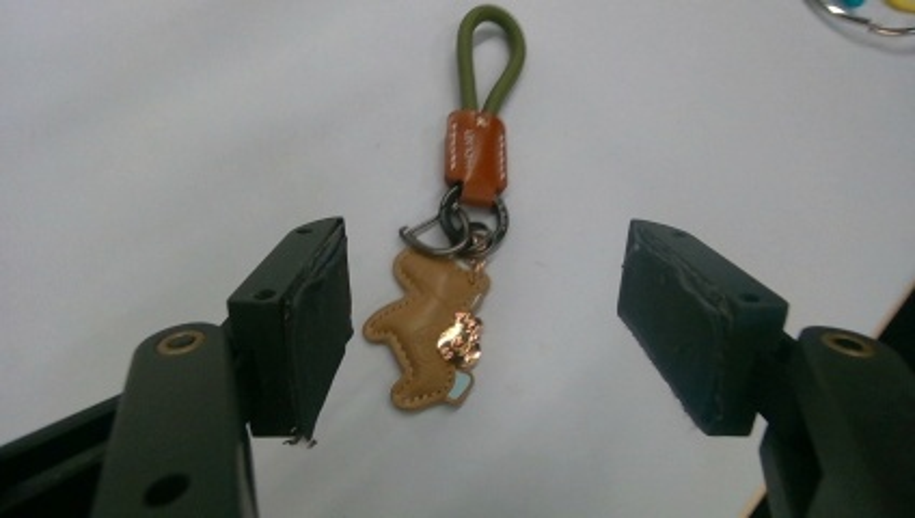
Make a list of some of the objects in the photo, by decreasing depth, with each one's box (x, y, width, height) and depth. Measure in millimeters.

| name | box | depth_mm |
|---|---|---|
| metal key ring | [438, 183, 71, 76] | 175 |
| brown leather bear keychain | [363, 6, 161, 404] | 160 |

